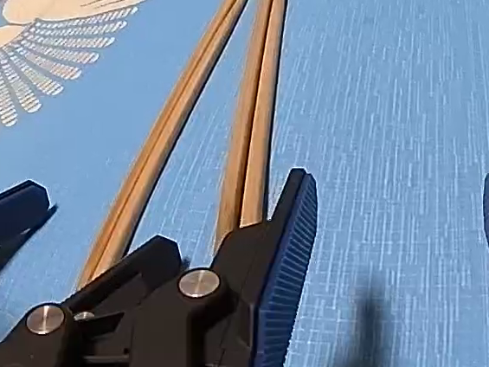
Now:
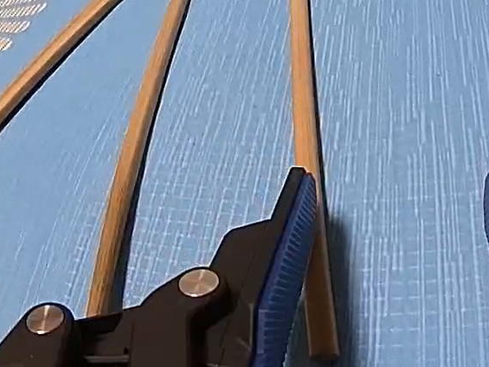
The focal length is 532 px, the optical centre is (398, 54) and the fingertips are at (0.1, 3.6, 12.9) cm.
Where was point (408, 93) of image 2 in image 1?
[470, 141]
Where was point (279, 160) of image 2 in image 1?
[359, 194]
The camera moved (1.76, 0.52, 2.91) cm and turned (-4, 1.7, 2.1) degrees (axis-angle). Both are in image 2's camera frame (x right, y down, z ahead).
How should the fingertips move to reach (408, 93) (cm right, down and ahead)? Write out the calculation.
In image 1: (470, 141)
Lens distortion: small
Without the rotation = (470, 141) rotated by (4, -1.7, -2.1) degrees = (456, 101)
Disparity in x = 456 - 408 = 48 px
Pixels from centre = 456 - 398 = 58 px
Depth = (focal length * move right - pixels from centre * move ahead) / disparity = (532 * 1.76 - 58 * 2.91) / 48 = (936.32 - 168.78) / 48 = 767.54 / 48 = 16.0 cm
Right of the camera = (x - centre x) * depth / focal length = (408 - 398) * 16.0 / 532 = 0.3 cm
Down from the camera = (y - centre y) * depth / focal length = (93 - 54) * 16.0 / 532 = 1.2 cm
From the fingertips = (right, down, depth) - fingertips = (0.3, 1.2, 16.0) - (0.1, 3.6, 12.9) = (0.2, -2.4, 3.1) cm
Would the fingertips close on that exact spot? no
